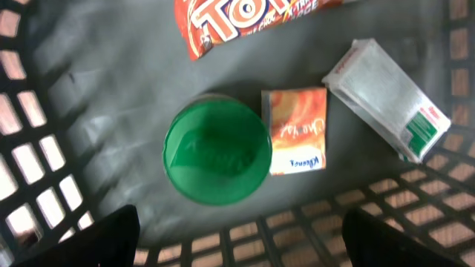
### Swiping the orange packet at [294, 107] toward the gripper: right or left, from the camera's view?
Left

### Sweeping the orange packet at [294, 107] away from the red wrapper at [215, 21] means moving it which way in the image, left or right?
Right

